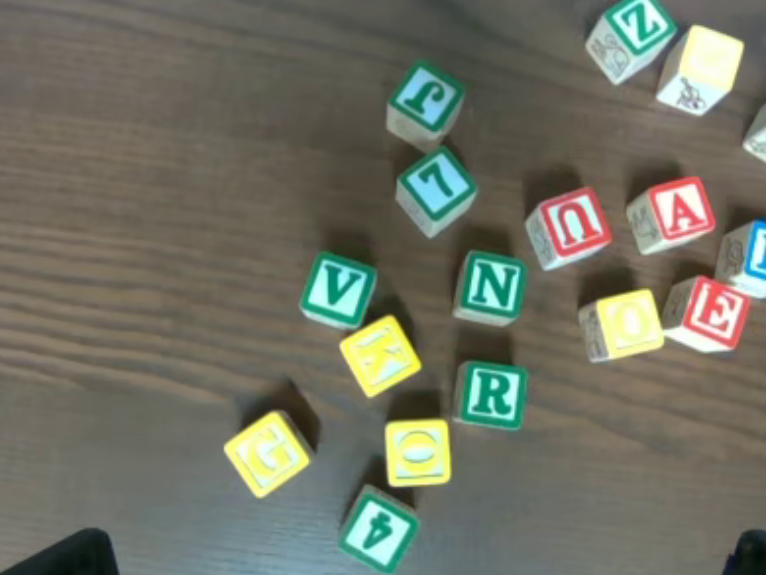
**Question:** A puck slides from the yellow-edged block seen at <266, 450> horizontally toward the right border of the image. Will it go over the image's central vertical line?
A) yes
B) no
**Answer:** A) yes

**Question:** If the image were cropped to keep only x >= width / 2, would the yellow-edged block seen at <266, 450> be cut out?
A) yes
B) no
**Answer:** A) yes

